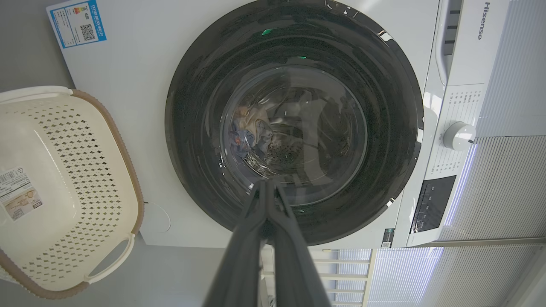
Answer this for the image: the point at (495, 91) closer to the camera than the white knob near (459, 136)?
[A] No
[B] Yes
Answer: [A] No
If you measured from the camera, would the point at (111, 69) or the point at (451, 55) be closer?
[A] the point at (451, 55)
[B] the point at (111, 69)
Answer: [A] the point at (451, 55)
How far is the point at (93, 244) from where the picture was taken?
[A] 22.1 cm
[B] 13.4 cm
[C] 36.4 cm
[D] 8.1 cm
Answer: [C] 36.4 cm
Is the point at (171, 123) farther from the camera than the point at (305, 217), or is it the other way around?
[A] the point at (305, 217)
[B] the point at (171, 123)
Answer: [A] the point at (305, 217)
